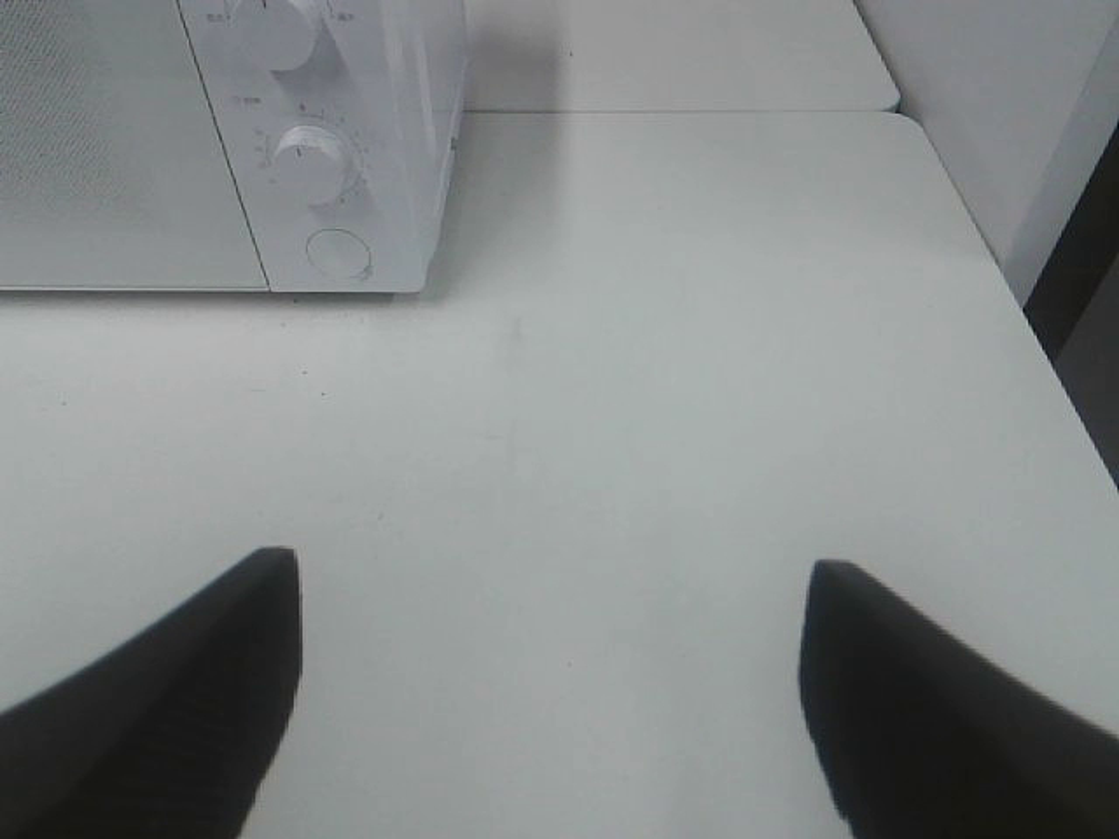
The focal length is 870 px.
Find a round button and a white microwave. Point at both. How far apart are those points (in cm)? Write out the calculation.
Round button: at (338, 256), depth ≈ 49.6 cm
White microwave: at (408, 105), depth ≈ 45.6 cm
Offset in the image plane ≈ 8.6 cm
Depth offset = 49.6 − 45.6 = 4.0 cm
Straight-line distance = √(offset in the image plane² + depth offset²) = √(8.6² + 4.0²) = 9.5 cm
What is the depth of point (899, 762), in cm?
9.5
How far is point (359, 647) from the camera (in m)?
0.38
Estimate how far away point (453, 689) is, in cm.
36.7
